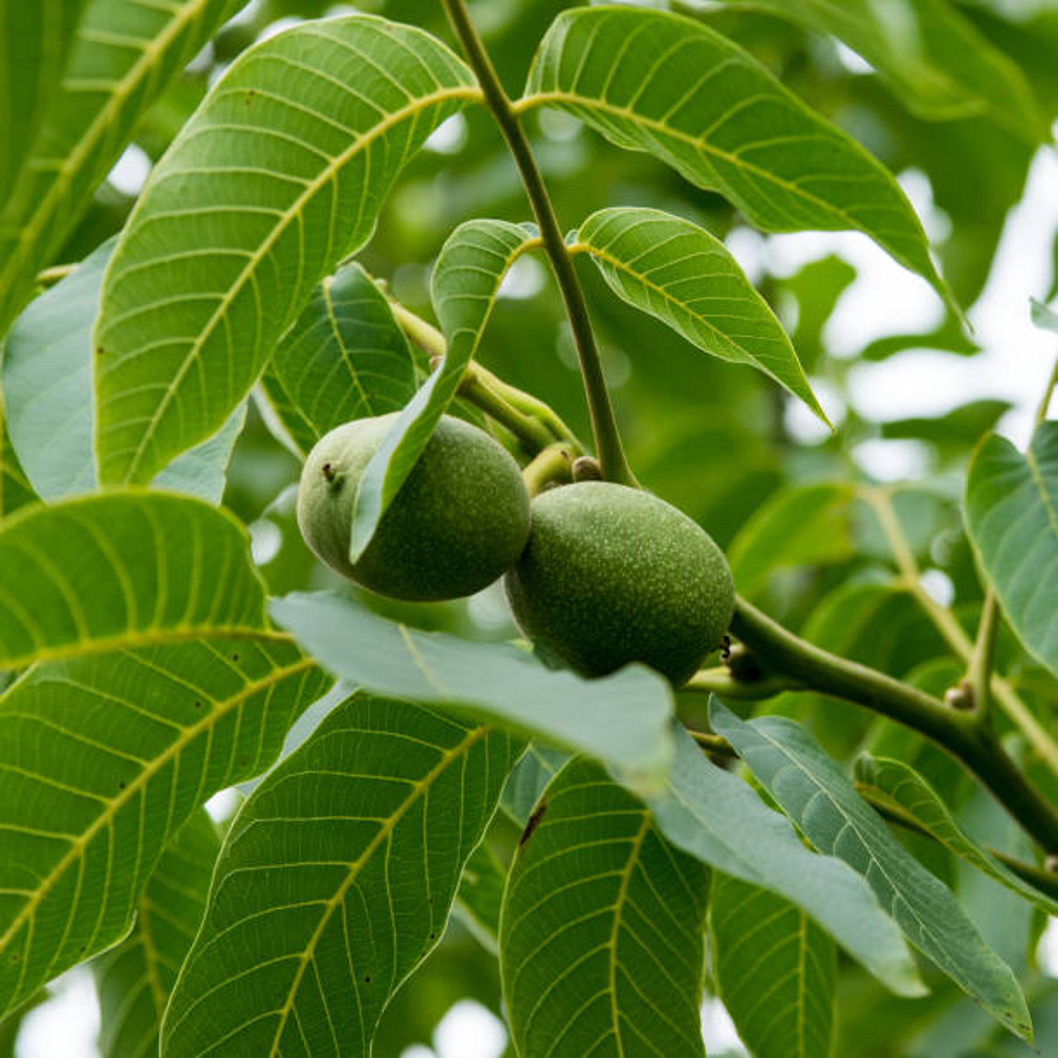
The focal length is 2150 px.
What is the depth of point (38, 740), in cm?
40.1
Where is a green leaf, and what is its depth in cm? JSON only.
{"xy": [254, 223], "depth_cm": 40.6}
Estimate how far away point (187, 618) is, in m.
0.378
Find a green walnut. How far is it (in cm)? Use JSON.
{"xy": [422, 516], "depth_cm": 41.1}
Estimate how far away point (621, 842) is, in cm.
45.1
